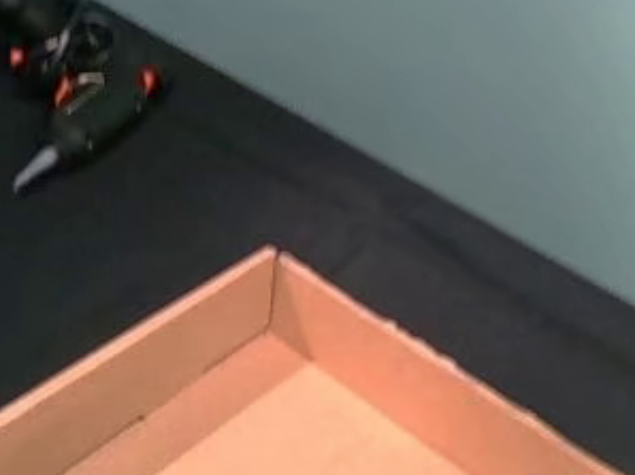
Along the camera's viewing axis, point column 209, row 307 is 0.300 meters out.
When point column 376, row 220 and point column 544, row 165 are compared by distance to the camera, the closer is point column 376, row 220.
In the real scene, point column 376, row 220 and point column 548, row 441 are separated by 0.162 meters, point to point.
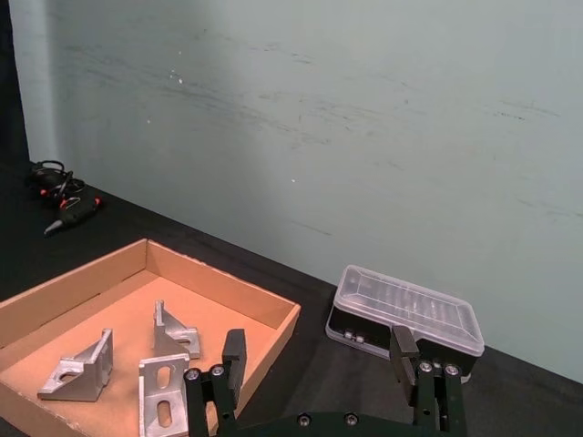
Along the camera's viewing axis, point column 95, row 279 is 0.359 meters out.
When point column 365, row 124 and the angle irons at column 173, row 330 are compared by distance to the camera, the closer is the angle irons at column 173, row 330.
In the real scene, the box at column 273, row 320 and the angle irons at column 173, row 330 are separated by 0.103 meters, point to point.
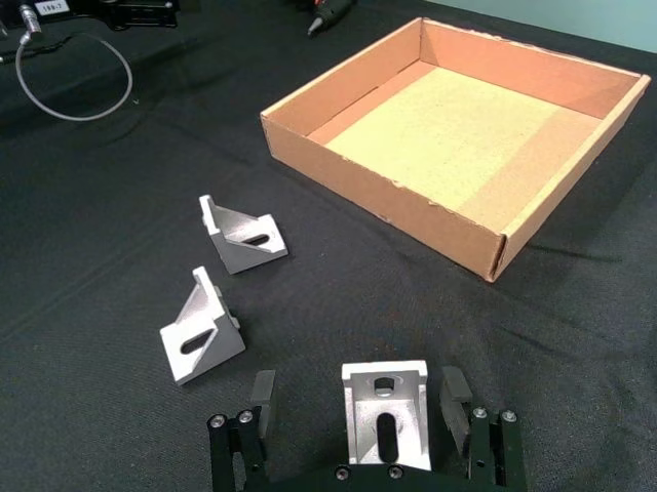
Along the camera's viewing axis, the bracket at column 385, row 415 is 0.179 meters out.
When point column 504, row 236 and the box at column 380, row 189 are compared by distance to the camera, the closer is point column 504, row 236.
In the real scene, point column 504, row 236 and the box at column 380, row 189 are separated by 0.081 meters, point to point.
